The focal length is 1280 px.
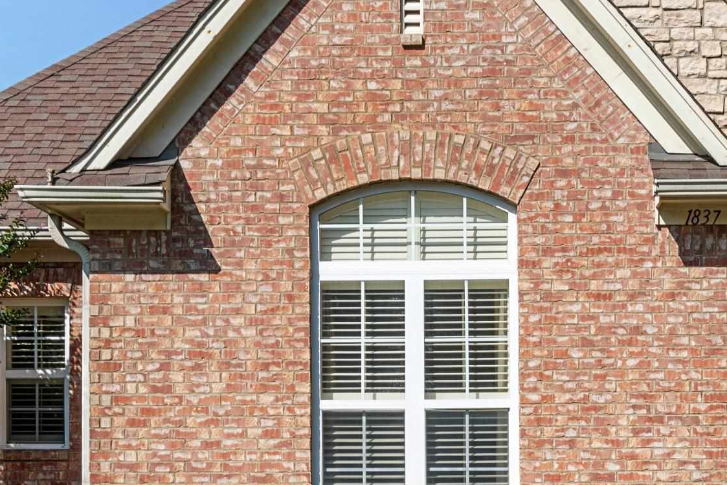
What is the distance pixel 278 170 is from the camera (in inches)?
452

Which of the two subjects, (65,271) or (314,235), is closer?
(314,235)

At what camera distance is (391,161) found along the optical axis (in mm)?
11374

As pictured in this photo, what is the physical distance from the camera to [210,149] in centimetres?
1153

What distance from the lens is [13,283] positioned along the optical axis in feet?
46.1

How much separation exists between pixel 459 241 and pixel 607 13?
2.37m

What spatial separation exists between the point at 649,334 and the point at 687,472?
1232 mm

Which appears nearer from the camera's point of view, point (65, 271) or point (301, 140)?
point (301, 140)

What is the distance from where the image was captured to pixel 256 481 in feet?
36.8

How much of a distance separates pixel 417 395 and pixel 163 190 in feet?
9.35

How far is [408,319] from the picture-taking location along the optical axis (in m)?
11.4

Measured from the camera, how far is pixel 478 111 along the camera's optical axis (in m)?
11.4

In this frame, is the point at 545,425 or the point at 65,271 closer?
the point at 545,425

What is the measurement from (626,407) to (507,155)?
2.44 metres

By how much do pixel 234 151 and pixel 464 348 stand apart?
8.86 ft

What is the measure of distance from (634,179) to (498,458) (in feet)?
9.00

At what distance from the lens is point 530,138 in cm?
1135

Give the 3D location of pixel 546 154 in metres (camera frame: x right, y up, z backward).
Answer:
(1.63, 0.78, -11.31)

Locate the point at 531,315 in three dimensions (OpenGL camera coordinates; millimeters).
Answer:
(1474, -636, -11194)

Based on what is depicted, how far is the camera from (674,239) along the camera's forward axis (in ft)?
36.7

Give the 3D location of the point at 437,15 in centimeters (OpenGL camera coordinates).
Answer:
(67, 202, -1147)
